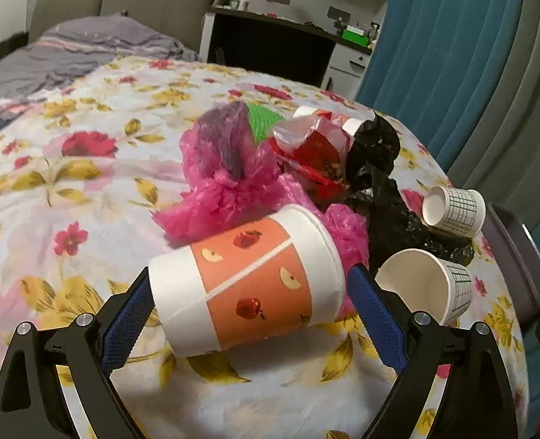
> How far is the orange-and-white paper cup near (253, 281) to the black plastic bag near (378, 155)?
Roughly 0.211 meters in a straight line.
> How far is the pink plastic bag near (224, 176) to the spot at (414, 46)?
Roughly 1.071 meters in a straight line.
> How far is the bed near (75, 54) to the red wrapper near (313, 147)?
Roughly 1.532 meters in a straight line.
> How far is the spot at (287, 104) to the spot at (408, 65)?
Roughly 0.784 meters in a straight line.
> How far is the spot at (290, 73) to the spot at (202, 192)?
Roughly 1.490 meters in a straight line.
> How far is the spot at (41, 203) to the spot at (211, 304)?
Roughly 0.188 meters in a straight line.
